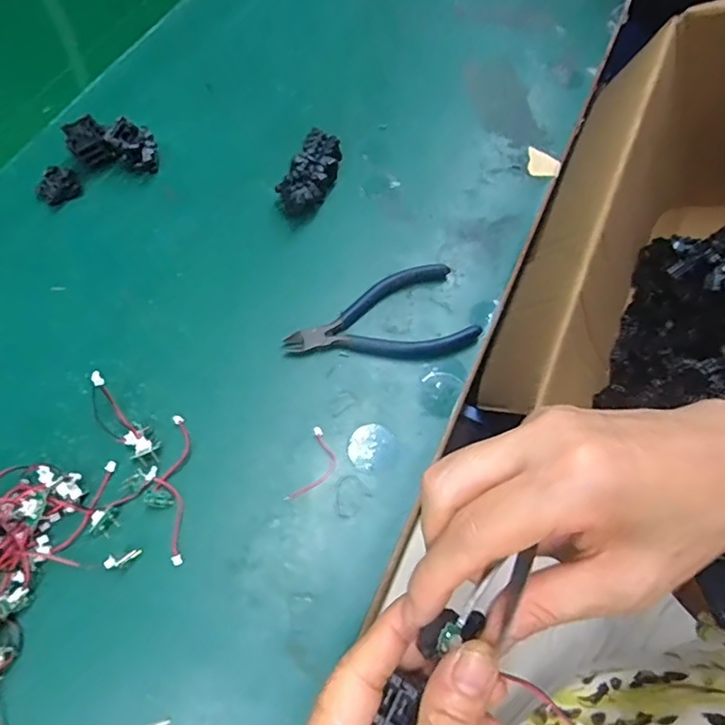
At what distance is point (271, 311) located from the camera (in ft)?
1.11

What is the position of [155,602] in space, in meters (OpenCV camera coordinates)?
(-0.102, 0.119, 0.264)

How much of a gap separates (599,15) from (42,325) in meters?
0.58

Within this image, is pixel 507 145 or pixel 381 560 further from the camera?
pixel 507 145

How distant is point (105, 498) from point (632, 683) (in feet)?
1.06

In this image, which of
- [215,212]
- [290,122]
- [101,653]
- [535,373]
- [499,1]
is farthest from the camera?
[535,373]

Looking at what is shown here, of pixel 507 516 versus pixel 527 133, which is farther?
pixel 527 133

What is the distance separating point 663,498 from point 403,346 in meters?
0.18

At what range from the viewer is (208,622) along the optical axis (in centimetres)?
26.4

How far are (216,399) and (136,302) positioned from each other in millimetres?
87

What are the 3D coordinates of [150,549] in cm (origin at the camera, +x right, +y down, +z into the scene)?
(-10.8, 9.5, 27.2)

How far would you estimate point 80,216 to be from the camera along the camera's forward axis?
0.36 m

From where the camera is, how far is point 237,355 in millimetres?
327

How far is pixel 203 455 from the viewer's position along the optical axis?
0.30 meters

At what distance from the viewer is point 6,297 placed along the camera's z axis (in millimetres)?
335

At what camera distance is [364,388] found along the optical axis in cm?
32.1

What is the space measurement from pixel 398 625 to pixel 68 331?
0.848 ft

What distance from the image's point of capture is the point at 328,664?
26.1 cm

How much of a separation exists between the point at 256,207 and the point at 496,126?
0.21 meters

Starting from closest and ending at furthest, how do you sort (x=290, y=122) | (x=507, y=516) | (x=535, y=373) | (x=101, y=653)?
1. (x=507, y=516)
2. (x=101, y=653)
3. (x=290, y=122)
4. (x=535, y=373)

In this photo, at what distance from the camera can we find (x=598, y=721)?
1.062 feet

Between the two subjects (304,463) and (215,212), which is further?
(215,212)

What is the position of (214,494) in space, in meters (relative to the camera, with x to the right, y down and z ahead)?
(-0.080, 0.071, 0.288)
